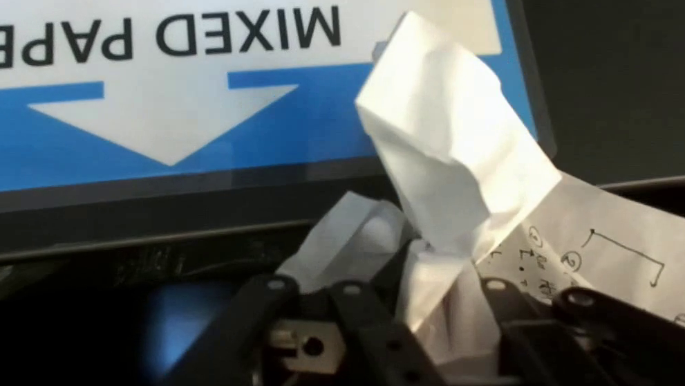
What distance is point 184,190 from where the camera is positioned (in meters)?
0.182

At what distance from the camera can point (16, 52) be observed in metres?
0.188

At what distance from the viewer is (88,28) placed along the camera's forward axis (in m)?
0.193

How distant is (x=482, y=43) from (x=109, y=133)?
0.491ft

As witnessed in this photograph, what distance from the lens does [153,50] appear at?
0.194 meters

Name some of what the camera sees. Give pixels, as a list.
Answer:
- crumpled white paper [451,128]

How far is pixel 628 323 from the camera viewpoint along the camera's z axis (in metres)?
0.111

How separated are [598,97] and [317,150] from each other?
0.390 ft

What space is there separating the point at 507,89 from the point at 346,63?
0.065 metres

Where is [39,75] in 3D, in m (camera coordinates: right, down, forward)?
(-0.113, -0.044, 0.186)

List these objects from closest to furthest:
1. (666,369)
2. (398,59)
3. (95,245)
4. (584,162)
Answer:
1. (666,369)
2. (398,59)
3. (95,245)
4. (584,162)

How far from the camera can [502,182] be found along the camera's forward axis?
135mm

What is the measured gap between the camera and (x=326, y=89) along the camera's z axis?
0.647 feet

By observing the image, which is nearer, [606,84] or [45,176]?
[45,176]

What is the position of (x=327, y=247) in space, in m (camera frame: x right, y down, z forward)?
(-0.005, 0.017, 0.152)

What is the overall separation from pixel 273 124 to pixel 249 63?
2.7cm

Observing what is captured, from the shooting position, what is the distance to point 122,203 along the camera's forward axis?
17.9 centimetres

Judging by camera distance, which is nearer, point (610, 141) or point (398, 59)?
point (398, 59)
